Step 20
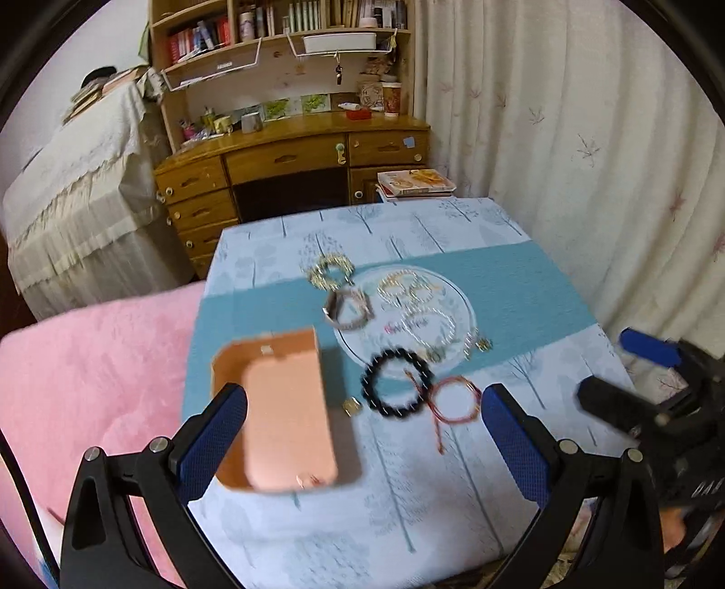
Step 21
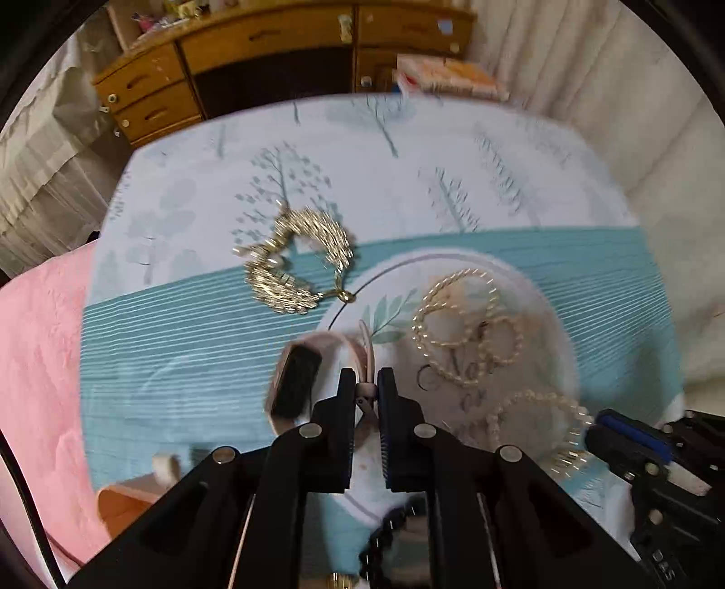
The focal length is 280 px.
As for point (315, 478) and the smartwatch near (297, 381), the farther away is the smartwatch near (297, 381).
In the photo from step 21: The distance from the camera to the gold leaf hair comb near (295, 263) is 0.18 metres.
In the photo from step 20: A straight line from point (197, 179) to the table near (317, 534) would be 1.20 metres long.
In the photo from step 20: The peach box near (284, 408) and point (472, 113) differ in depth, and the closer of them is the peach box near (284, 408).
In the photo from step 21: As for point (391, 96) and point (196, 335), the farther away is point (391, 96).
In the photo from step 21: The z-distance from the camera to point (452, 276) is 0.19 metres.
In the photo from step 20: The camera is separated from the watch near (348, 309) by 0.40 metres.
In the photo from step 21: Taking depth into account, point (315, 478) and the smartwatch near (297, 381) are 0.09 metres apart.
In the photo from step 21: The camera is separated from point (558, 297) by 0.18 metres.
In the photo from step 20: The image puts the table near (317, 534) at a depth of 0.21 metres.
